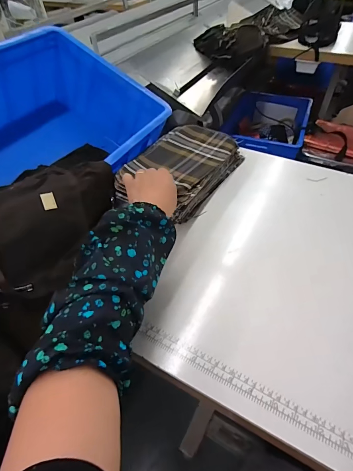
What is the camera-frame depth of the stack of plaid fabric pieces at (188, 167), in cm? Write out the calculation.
Edge pixels: (194, 124), (121, 203)
True size across the view ≈ 22.1 cm
Apparent size = sqrt((194 - 121)^2 + (203 - 124)^2) = 108 px
Focal length ≈ 290 px
Distance from the camera = focal length * true size / apparent size = 290 * 22.1 / 108 = 59.3 cm
